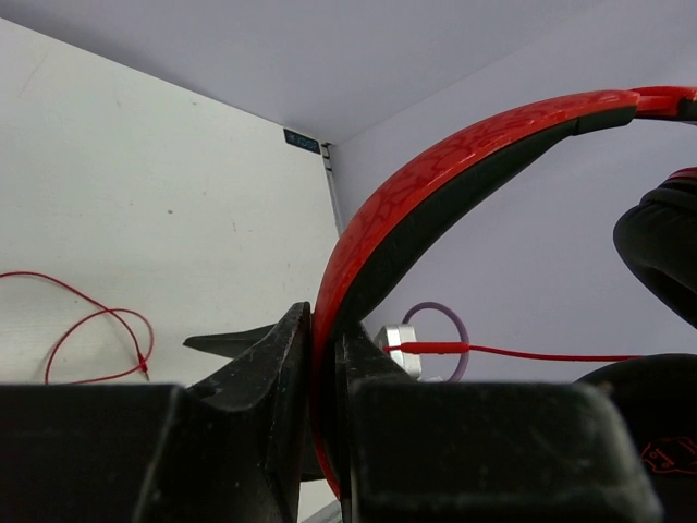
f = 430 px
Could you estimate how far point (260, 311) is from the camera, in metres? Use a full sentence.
The estimated depth of point (260, 311) from the camera is 0.690 metres.
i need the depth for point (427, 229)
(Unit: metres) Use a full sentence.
In camera coordinates, point (427, 229) has a depth of 0.105 metres.
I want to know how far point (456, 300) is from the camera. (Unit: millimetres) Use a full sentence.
Measured from the camera, point (456, 300) is 832 millimetres away.
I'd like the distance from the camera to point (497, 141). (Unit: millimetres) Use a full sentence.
Point (497, 141) sits 100 millimetres from the camera.
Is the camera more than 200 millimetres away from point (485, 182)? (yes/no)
no
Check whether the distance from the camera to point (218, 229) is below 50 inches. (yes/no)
yes
